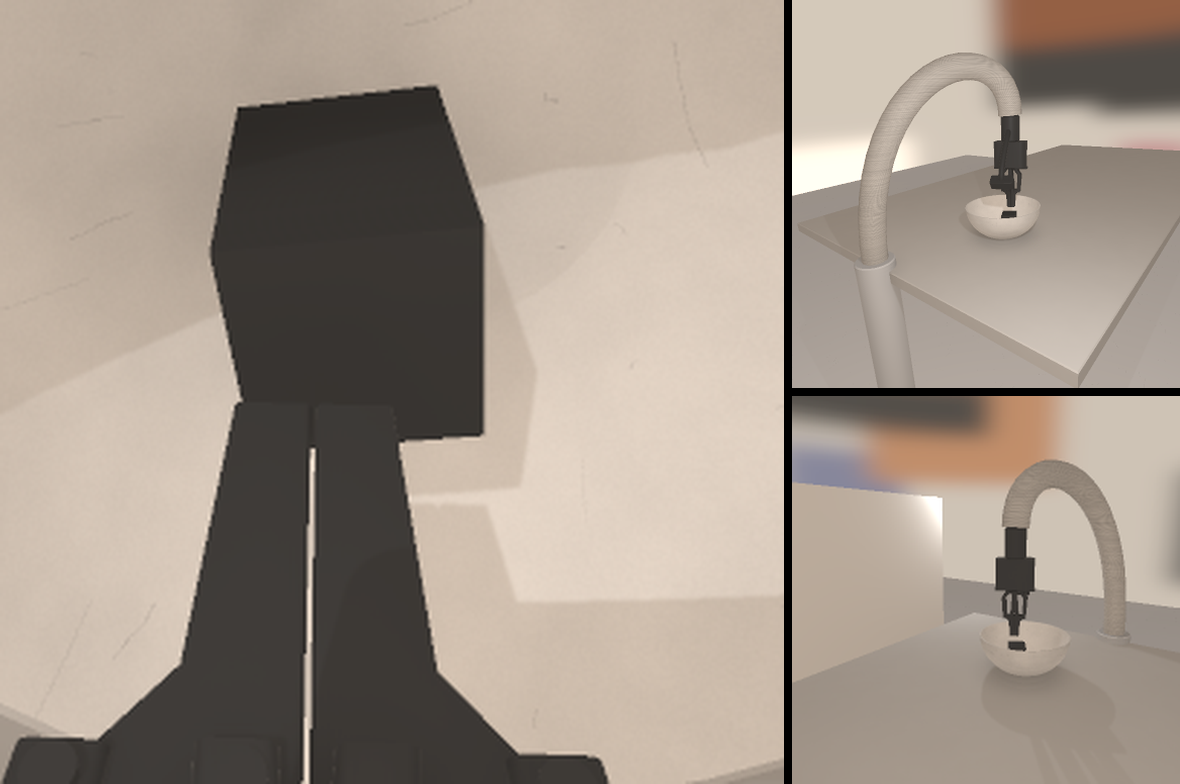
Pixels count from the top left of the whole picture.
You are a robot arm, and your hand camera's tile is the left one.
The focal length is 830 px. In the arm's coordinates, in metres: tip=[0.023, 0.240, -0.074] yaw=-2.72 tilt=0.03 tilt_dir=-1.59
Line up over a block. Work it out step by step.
Block: at (354, 261)
Going straight down, the gripper lands at: (312, 341)
Gap right in the picture ≈ 0.005 m
Gap up in the picture ≈ 0.014 m
Picture right, in the arm's axes = (cos(yaw), sin(yaw)) = (cos(-2.72), sin(-2.72)) = (-0.912, -0.409)
Picture up, in the arm's axes = (-sin(yaw), cos(yaw)) = (0.409, -0.912)
Move = gap right × picture right + gap up × picture up = 0.005 × (-0.912, -0.409) + 0.014 × (0.409, -0.912) = (0.001, -0.015) m
New position = tip + move = (0.023, 0.240) + (0.001, -0.015) = (0.024, 0.225) m
Distance to move = √(0.001² + (-0.015)²) = 0.015 m
Lined up already (within 0.02 m)? 0.015 < 0.02, so yes
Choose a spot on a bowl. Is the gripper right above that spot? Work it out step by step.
Bowl: at (629, 79)
Going straight down, the gripper lands at: (312, 341)
Gap right in the picture ≈ 0.058 m
Gap up in the picture ≈ 0.022 m
Picture right, in the arm's axes = (cos(yaw), sin(yaw)) = (cos(-2.72), sin(-2.72)) = (-0.912, -0.409)
Picture up, in the arm's axes = (-sin(yaw), cos(yaw)) = (0.409, -0.912)
Move = gap right × picture right + gap up × picture up = 0.058 × (-0.912, -0.409) + 0.022 × (0.409, -0.912) = (-0.044, -0.044) m
New position = tip + move = (0.023, 0.240) + (-0.044, -0.044) = (-0.021, 0.196) m
Distance to move = √((-0.044)² + (-0.044)²) = 0.062 m
Lined up (within 0.02 m)? 0.062 ≥ 0.02, so no
